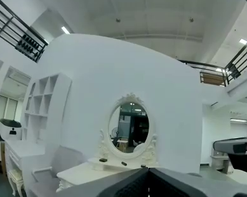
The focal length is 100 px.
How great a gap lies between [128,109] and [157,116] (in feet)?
1.081

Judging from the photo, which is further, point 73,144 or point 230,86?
point 230,86

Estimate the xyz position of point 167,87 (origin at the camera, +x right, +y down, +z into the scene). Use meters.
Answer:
(0.498, -0.142, 1.049)

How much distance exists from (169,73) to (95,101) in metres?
0.995

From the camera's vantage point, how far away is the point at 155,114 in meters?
0.974

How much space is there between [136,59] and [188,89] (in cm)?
79.7

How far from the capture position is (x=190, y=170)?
644mm

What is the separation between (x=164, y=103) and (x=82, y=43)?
1976 millimetres

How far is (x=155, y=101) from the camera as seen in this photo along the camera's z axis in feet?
3.371

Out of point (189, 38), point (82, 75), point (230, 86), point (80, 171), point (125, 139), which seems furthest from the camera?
point (189, 38)

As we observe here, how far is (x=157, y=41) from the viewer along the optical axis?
15.244 ft

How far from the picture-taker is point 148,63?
1.251m

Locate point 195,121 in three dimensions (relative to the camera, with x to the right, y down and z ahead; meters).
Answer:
(0.771, 0.218, 0.819)

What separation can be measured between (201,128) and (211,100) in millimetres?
2225

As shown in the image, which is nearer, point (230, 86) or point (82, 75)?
point (82, 75)

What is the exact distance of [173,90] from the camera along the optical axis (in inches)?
40.03

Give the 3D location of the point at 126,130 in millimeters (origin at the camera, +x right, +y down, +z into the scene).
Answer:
(20, 349, 1008)

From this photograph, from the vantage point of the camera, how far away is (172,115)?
916mm

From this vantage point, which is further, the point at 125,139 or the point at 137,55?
the point at 137,55

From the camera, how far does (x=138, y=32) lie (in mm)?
4512

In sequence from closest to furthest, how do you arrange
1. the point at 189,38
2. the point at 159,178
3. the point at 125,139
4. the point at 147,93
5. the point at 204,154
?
the point at 159,178, the point at 125,139, the point at 147,93, the point at 204,154, the point at 189,38

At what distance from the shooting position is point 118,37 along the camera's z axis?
500.2 cm

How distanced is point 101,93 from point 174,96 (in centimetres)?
90.6
